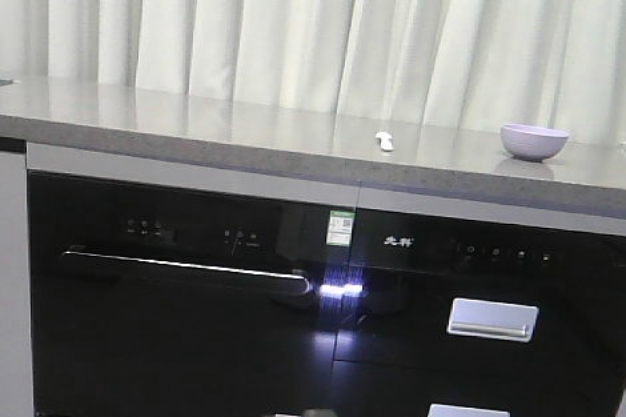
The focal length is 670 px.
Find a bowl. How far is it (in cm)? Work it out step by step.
Pixel: (526, 140)
Opposite edges: (501, 138), (560, 148)
Apparent size = sqrt((560 - 501)**2 + (148 - 138)**2) = 60 px
Actual size ~ 11.1 cm
Depth = focal length * actual size / apparent size = 670 * 11.1 / 60 = 124.0 cm
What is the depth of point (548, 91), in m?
1.731
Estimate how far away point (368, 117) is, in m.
1.742
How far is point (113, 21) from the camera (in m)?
1.685
